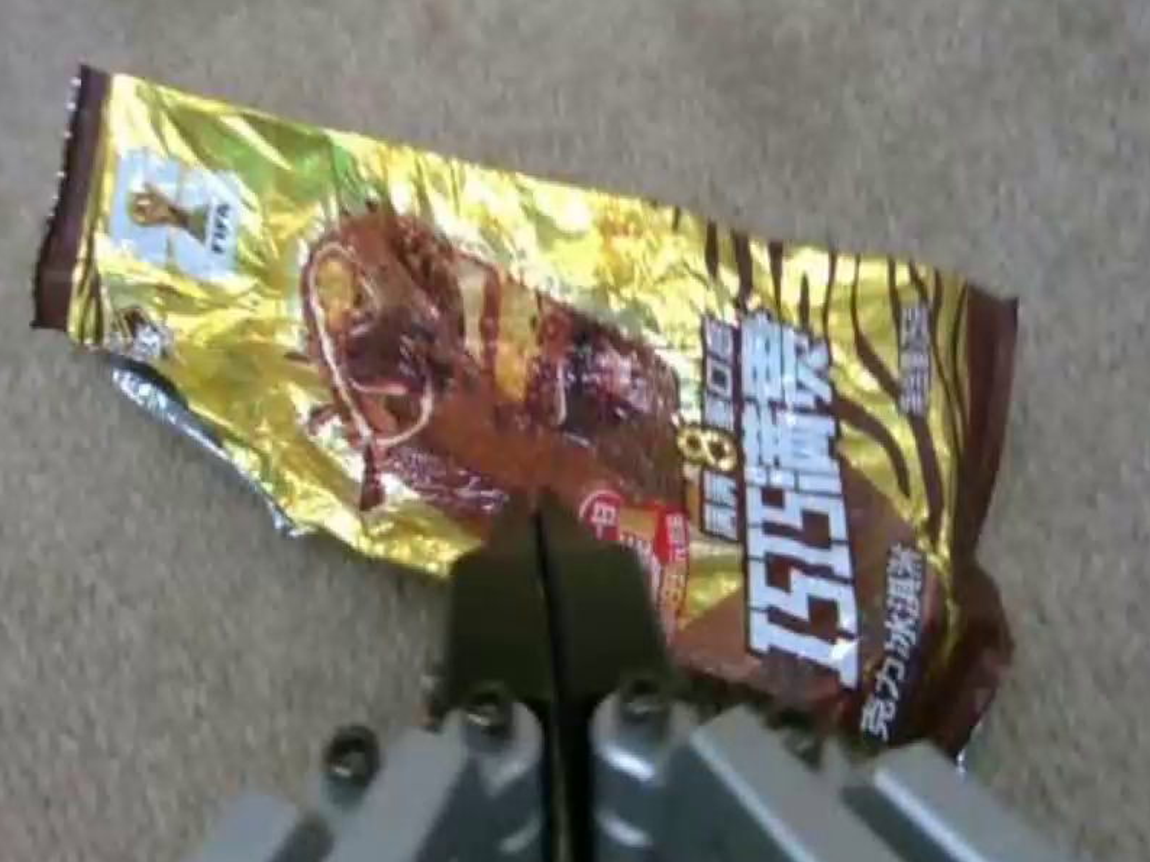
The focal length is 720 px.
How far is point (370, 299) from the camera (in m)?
0.158
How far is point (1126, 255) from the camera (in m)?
0.149
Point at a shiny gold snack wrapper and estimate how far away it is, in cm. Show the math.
Location: (416, 338)
Edge pixels: (35, 301), (981, 525)
Size in the image = √((981 - 35)² + (525 - 301)²) = 972 px
True size ≈ 20.3 cm
Depth = focal length · true size / size in the image = 720 · 20.3 / 972 = 15.0 cm
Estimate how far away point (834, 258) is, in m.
0.140
